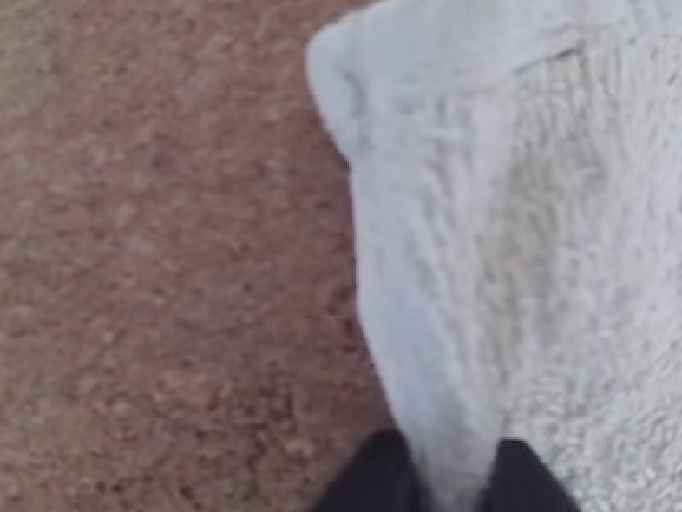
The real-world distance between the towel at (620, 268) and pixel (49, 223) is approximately 0.07 meters.
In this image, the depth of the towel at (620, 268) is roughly 0.11 meters.
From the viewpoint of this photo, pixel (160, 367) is 0.10 meters away.
